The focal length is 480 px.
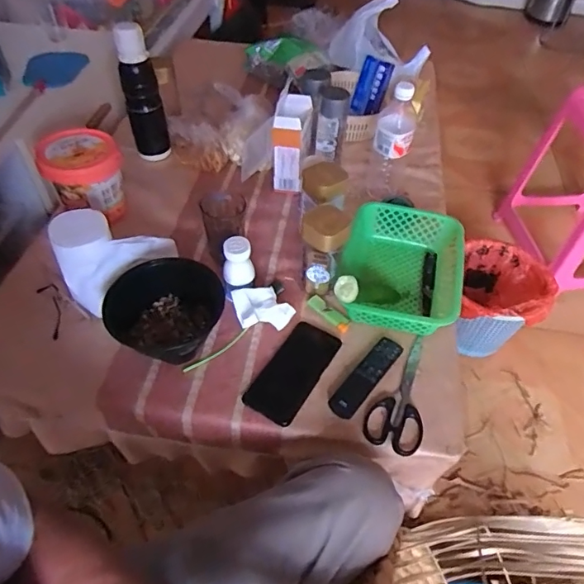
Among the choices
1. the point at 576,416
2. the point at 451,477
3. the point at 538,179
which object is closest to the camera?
the point at 451,477

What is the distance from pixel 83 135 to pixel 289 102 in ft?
1.23

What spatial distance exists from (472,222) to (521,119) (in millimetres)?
745

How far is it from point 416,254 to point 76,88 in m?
0.81

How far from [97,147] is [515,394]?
106.1 centimetres

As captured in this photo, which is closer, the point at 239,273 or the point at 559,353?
the point at 239,273

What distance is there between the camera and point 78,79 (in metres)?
1.03

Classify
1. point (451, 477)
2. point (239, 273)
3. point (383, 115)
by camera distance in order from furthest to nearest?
point (451, 477)
point (383, 115)
point (239, 273)

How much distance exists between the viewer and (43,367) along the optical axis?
0.69 metres

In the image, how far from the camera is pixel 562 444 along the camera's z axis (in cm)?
107.9

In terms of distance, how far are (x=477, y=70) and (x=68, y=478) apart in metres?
2.11

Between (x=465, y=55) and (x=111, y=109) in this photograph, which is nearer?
(x=111, y=109)

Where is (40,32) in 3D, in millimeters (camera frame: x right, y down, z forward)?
(-617, -636, 1166)

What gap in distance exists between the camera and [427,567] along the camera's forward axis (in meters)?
0.73

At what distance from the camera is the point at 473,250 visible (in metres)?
1.20

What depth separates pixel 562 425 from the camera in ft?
3.64

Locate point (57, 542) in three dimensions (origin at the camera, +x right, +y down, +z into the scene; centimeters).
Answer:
(-17.8, 19.0, 36.1)

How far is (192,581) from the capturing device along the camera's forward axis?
476 mm

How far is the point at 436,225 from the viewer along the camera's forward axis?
826 millimetres

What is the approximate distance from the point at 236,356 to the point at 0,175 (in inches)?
24.20

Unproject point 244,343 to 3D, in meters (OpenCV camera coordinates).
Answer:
(-0.071, 0.077, 0.715)

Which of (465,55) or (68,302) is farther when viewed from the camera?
(465,55)

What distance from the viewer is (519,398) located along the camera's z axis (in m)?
1.15
